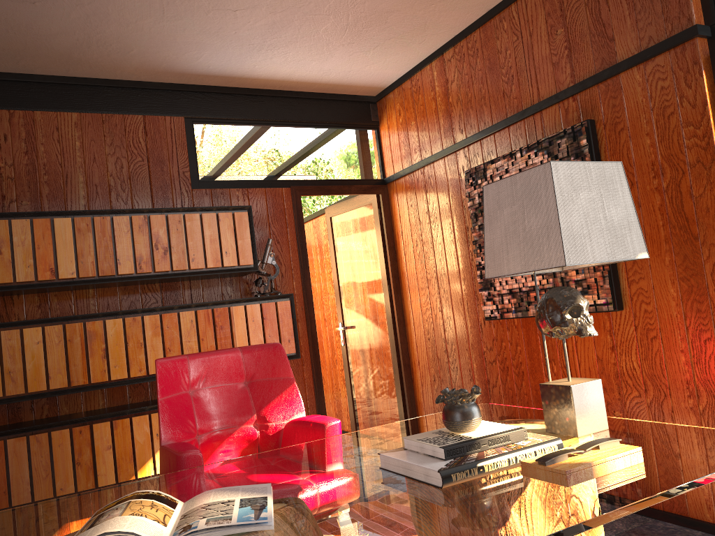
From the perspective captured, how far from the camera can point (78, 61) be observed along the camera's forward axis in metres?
3.36

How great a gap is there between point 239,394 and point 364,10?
2016 mm

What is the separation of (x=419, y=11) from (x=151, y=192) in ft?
6.06

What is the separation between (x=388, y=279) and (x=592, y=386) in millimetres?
2779

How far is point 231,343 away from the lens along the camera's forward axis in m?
3.48

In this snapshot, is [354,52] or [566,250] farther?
[354,52]

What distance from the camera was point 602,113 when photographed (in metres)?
2.78

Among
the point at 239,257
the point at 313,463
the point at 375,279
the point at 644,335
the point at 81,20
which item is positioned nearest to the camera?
the point at 313,463

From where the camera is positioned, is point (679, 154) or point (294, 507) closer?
point (294, 507)

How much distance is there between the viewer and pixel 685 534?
248 cm

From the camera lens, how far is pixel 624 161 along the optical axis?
2698mm

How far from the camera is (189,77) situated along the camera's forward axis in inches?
148

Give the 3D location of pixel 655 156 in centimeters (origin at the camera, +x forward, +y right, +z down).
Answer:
(257, 123, -46)

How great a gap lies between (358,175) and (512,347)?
1.69 meters

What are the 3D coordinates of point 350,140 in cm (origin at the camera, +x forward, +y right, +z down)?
(439, -5, -90)

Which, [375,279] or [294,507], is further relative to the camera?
[375,279]

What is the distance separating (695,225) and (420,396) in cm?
230

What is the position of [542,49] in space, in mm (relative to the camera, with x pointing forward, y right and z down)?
(3067, 915, -1084)

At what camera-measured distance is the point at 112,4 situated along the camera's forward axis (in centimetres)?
284

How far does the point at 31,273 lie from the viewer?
121 inches

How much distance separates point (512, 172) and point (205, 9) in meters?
1.73

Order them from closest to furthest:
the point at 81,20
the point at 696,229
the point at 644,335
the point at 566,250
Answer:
1. the point at 566,250
2. the point at 696,229
3. the point at 644,335
4. the point at 81,20

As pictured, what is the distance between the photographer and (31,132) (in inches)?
135
